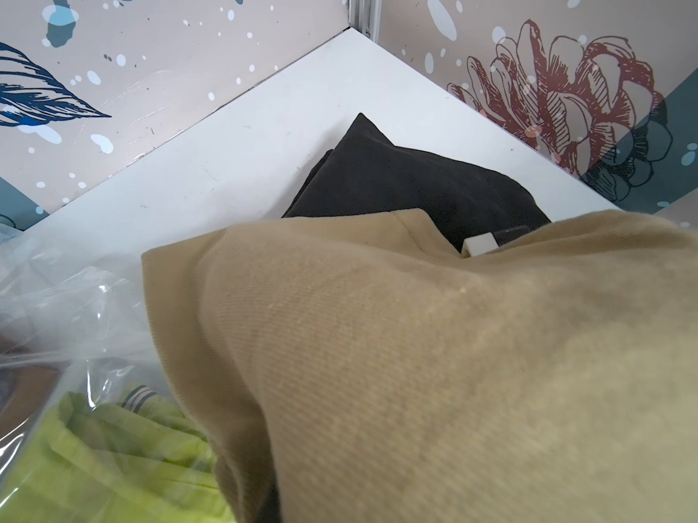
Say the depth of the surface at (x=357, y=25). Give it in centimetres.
52cm
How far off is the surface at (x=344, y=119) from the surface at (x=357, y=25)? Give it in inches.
9in
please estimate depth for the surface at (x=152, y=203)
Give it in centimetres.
36cm
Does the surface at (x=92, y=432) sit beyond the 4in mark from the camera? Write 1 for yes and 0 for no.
1
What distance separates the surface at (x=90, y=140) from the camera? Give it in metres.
0.36m
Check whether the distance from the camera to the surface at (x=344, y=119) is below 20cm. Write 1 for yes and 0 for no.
0
